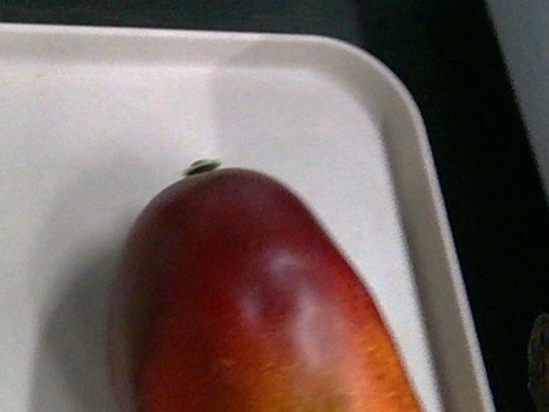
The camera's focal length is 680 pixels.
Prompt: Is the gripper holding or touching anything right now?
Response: No gripper fingers can be clearly seen, so nothing is visibly being held or touched.

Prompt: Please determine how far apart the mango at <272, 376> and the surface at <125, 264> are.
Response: 43 mm

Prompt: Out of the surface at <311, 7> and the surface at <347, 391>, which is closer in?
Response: the surface at <347, 391>

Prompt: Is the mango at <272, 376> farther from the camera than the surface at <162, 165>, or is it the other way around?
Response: the surface at <162, 165>

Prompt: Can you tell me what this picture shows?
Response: A red and orange mango lies on a pale tray with rounded corners, set against a dark background.

